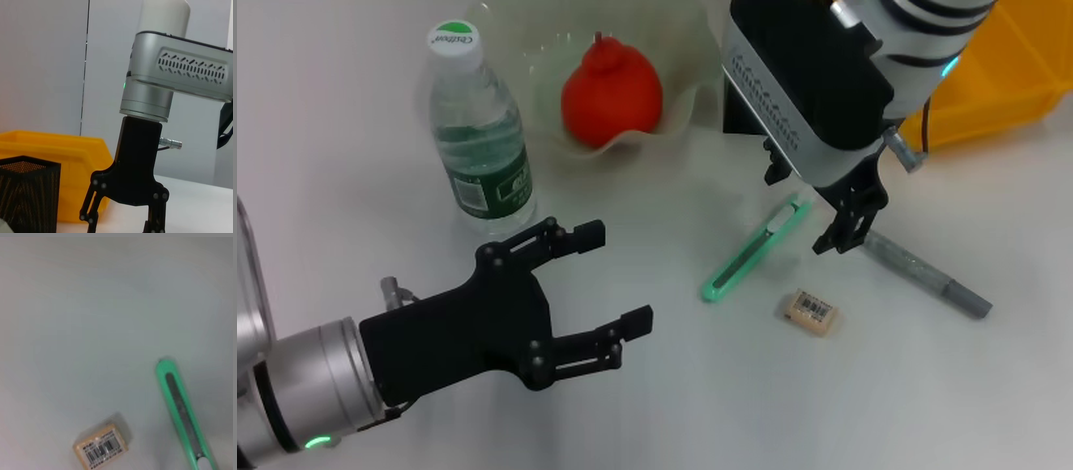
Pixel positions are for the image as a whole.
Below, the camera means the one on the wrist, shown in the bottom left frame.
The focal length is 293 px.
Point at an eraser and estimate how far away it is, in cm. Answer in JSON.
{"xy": [102, 447], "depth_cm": 19.9}
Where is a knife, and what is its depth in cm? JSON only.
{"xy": [184, 414], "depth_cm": 21.2}
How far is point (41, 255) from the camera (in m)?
0.217
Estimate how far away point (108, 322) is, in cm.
21.8
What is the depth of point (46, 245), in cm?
21.8
